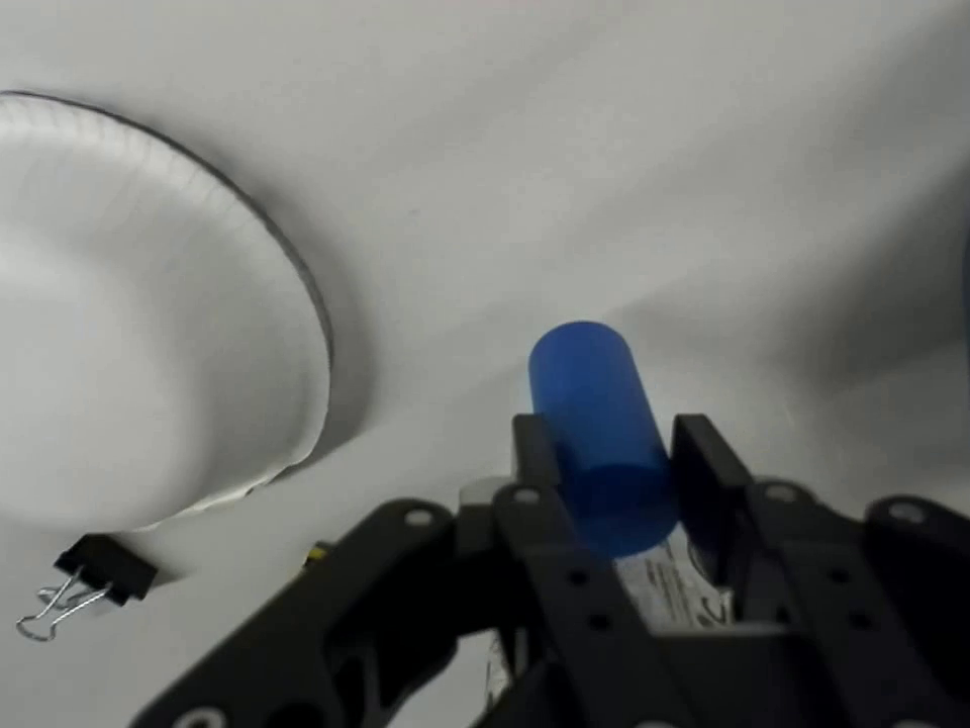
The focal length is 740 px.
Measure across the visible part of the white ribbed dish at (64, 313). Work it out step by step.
Actual size ≈ 12.5 cm
Edges: (80, 105), (80, 530)
Size in pixels = 530 - 105 = 425 px
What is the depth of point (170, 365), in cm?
19.7
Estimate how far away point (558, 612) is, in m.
0.091
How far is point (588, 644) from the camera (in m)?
0.084
